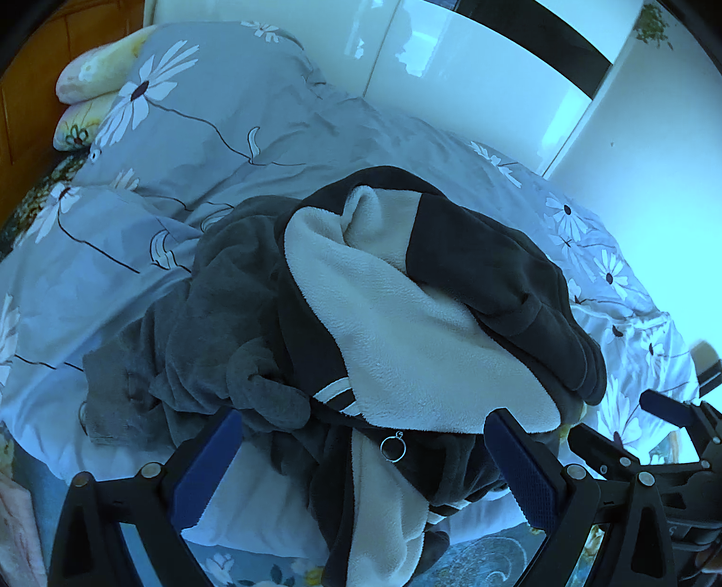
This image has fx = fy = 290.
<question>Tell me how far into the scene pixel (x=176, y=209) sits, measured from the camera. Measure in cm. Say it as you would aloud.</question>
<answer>Thirty-two centimetres</answer>
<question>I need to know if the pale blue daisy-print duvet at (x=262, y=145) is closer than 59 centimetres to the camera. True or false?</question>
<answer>True</answer>
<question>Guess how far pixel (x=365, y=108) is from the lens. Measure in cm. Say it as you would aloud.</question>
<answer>Sixty-three centimetres</answer>
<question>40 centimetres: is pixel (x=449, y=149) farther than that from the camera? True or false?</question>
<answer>True</answer>
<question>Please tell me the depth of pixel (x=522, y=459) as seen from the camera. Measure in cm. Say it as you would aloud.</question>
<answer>Seven centimetres</answer>
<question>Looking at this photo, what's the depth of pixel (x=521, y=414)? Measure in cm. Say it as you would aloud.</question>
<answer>Fourteen centimetres</answer>
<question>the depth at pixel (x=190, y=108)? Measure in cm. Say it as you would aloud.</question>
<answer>Thirty-six centimetres</answer>
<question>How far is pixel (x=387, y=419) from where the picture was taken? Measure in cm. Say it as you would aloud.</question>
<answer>Fourteen centimetres</answer>
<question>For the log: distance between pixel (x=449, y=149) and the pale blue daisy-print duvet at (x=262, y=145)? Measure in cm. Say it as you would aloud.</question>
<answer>Forty-three centimetres</answer>
